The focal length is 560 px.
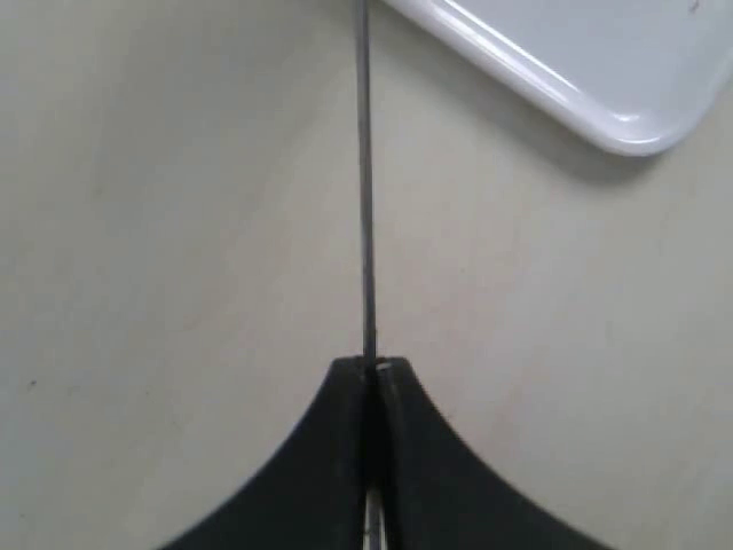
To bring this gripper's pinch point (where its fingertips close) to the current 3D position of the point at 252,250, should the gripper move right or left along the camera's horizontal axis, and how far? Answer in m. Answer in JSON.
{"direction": "left", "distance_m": 0.050}

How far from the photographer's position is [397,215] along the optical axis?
24.5cm

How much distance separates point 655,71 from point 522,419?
162 millimetres

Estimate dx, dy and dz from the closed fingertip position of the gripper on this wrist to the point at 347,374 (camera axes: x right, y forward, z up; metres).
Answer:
(-0.005, -0.013, 0.008)

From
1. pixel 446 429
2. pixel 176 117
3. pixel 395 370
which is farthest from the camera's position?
pixel 176 117

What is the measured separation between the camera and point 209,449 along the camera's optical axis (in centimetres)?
24.8

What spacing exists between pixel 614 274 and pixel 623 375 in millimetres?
45

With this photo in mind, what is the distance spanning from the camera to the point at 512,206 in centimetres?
24.7

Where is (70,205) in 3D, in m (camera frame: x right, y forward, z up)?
(-0.124, 0.240, 0.018)

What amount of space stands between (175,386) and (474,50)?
0.19m

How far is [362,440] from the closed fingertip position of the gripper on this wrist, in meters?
0.03

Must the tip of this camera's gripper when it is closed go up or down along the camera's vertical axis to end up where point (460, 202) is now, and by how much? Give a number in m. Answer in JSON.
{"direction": "up", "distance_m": 0.052}

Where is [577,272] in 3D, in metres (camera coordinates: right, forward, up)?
(0.094, 0.250, -0.010)

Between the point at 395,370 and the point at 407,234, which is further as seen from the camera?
the point at 407,234

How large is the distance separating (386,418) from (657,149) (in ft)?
0.67

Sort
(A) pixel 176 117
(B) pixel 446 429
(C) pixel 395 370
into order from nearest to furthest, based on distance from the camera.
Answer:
(B) pixel 446 429 < (C) pixel 395 370 < (A) pixel 176 117

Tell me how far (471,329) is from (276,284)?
0.09 metres

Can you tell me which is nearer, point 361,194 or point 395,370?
point 395,370

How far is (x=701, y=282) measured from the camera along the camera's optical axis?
0.830 feet

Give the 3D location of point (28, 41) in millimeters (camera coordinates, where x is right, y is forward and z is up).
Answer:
(-139, 235, 86)

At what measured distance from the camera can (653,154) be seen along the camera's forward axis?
9.79 inches

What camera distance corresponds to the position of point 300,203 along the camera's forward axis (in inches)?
9.59

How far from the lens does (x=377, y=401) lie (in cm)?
10.0

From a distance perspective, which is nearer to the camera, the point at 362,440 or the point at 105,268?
the point at 362,440

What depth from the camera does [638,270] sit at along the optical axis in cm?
25.1

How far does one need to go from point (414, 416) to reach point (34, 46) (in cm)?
23.2

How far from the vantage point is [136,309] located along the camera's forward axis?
0.24 meters
